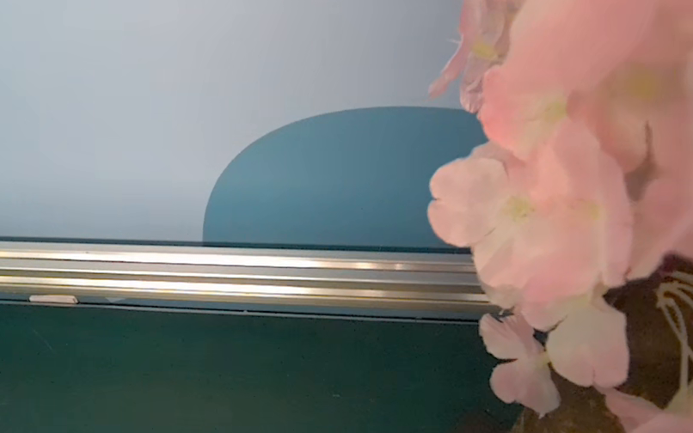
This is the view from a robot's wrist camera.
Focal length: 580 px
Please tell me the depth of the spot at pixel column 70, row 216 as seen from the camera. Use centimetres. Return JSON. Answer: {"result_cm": 48.7}
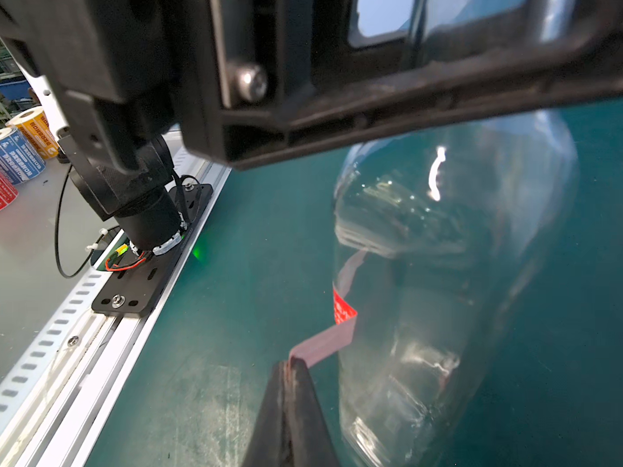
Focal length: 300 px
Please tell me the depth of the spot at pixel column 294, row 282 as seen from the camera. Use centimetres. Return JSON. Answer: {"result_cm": 30.9}
